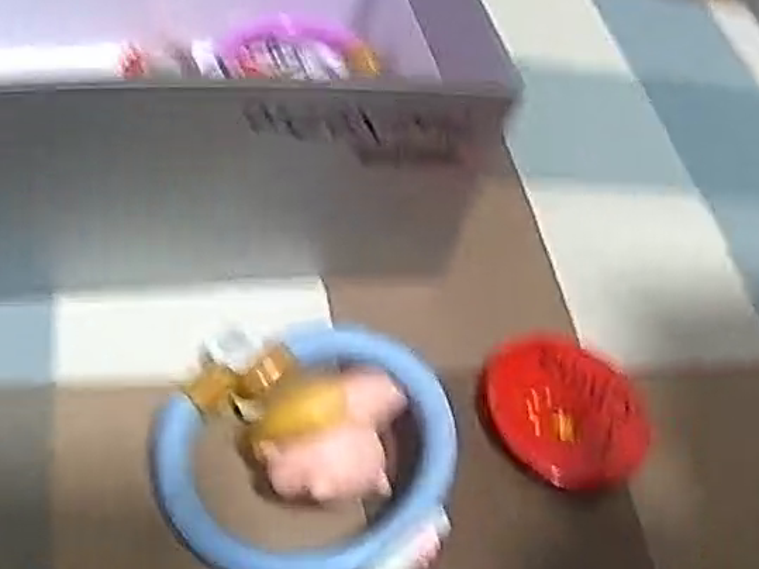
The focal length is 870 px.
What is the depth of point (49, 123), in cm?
14.5
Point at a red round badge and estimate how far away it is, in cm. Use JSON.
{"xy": [562, 407], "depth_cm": 19.5}
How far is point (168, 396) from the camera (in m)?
0.181
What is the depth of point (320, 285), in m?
0.207
